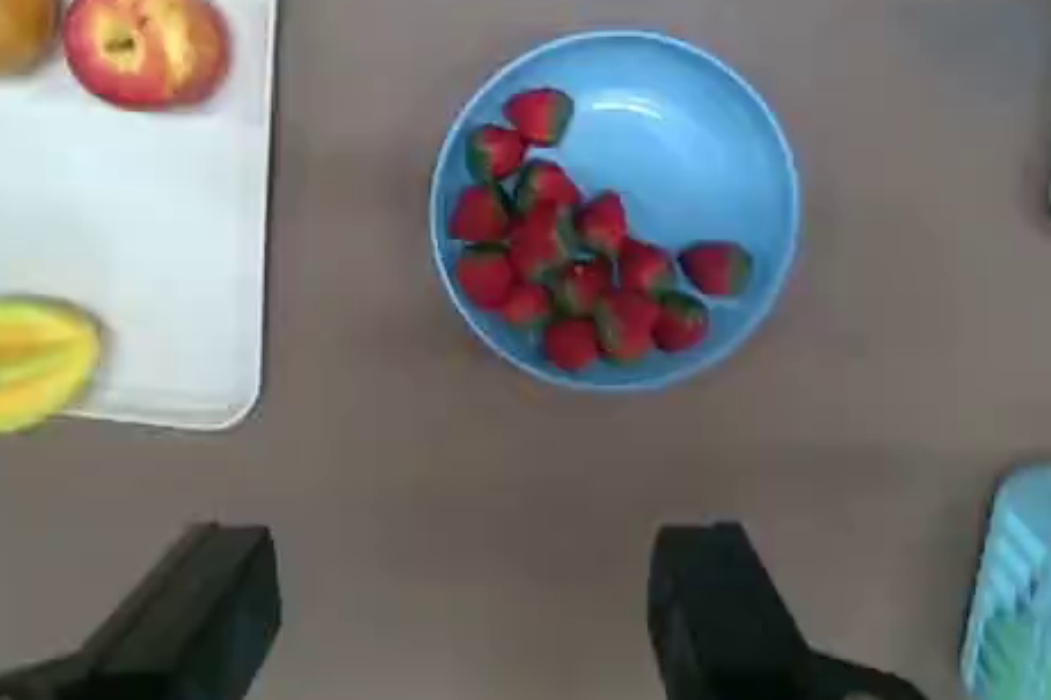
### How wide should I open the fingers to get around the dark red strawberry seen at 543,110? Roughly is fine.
My estimate is 0.03m.

